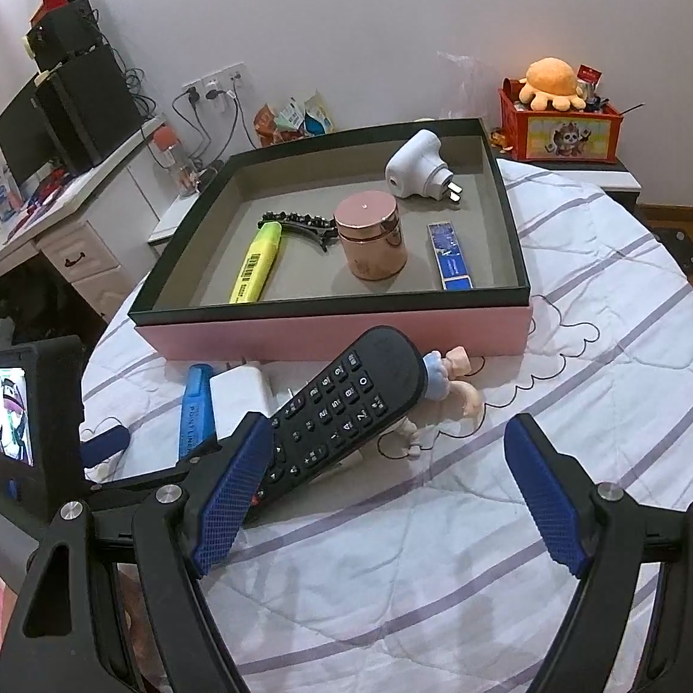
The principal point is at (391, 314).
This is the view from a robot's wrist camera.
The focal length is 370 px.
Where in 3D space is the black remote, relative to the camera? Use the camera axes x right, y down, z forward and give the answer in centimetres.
(-1.9, 3.5, 17.0)

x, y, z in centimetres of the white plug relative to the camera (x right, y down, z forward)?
(3.1, -13.7, 30.6)

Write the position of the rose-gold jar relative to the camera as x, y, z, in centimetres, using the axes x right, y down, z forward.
(-1.0, -5.7, 24.9)

